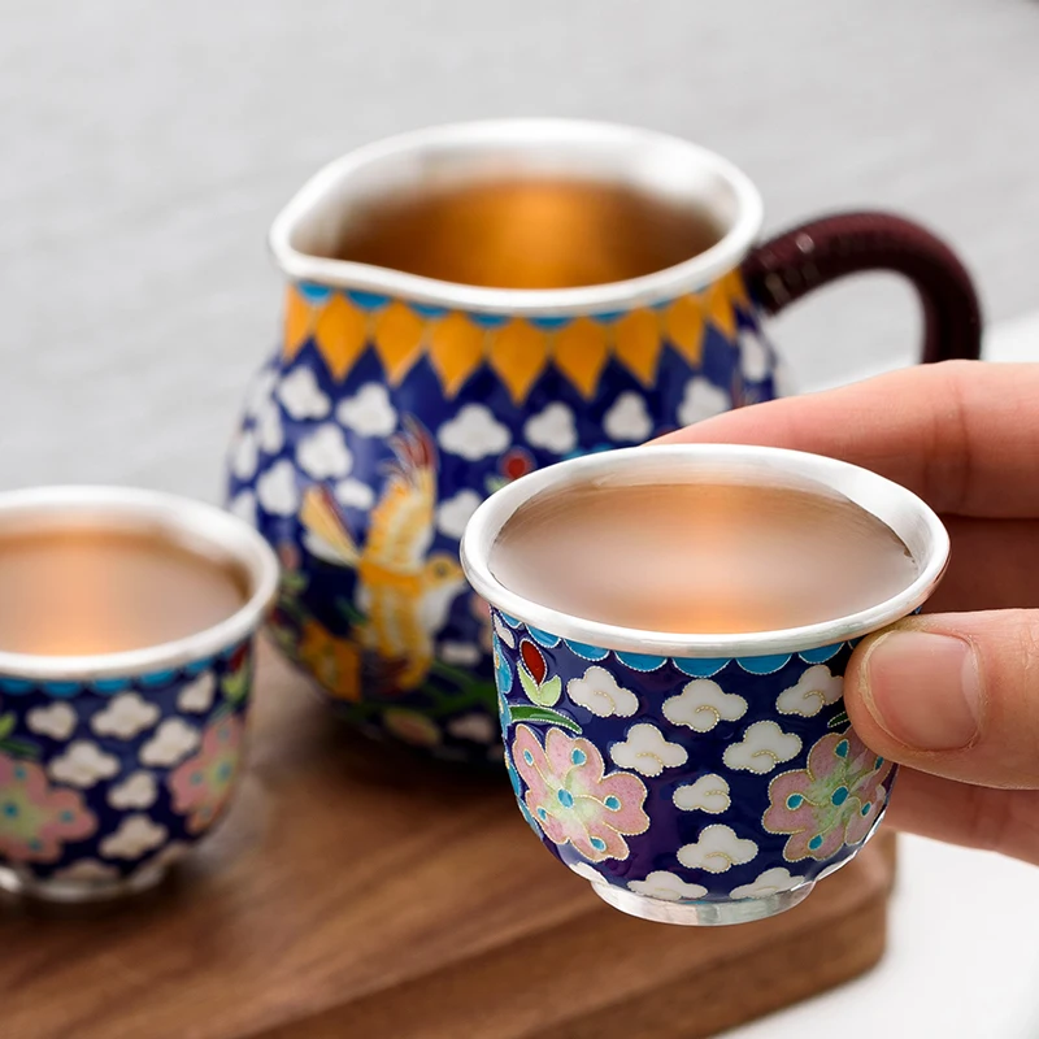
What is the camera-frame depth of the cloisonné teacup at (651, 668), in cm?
45.2
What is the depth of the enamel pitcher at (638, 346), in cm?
56.2
